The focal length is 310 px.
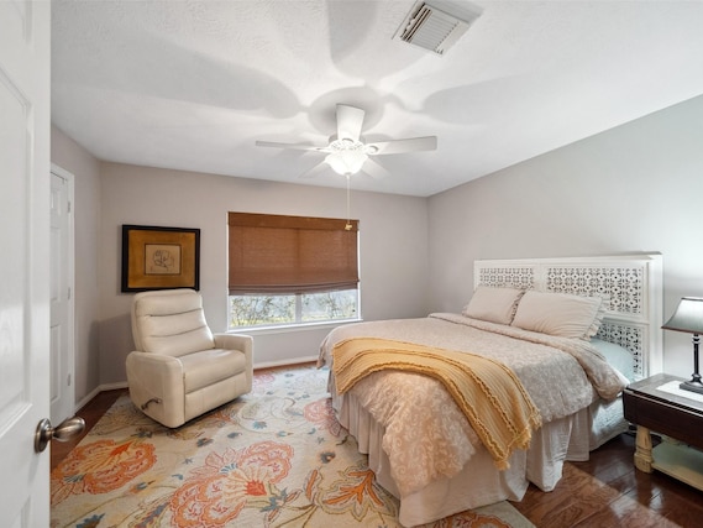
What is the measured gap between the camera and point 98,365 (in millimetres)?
3208

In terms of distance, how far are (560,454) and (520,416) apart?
0.62m

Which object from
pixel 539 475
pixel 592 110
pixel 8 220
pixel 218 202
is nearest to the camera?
pixel 8 220

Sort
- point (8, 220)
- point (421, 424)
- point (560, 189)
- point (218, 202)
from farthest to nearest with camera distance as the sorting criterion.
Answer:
point (218, 202), point (560, 189), point (421, 424), point (8, 220)

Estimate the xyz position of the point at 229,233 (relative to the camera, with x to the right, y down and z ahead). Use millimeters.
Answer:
(-1479, -374, 3771)

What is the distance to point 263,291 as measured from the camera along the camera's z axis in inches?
154

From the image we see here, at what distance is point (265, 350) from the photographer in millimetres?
3894

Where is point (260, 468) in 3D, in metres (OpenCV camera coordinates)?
(-0.59, 1.31, 2.00)

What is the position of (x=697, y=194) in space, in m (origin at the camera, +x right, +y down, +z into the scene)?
(2.40, -0.48, 2.14)

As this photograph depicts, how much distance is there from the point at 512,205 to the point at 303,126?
2.46 metres

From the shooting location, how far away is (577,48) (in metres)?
1.63

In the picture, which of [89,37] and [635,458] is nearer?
[89,37]

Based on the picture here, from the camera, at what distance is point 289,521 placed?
1594 millimetres

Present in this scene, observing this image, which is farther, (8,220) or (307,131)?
(307,131)

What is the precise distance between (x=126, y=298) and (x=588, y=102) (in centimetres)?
448

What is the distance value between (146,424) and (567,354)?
320cm

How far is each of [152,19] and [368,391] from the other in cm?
220

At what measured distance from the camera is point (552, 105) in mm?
2198

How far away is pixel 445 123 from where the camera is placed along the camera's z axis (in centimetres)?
243

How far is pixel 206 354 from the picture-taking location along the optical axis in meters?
2.83

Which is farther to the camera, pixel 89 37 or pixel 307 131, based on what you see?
pixel 307 131

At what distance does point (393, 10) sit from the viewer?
1.39 m

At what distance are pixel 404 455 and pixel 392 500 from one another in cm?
47
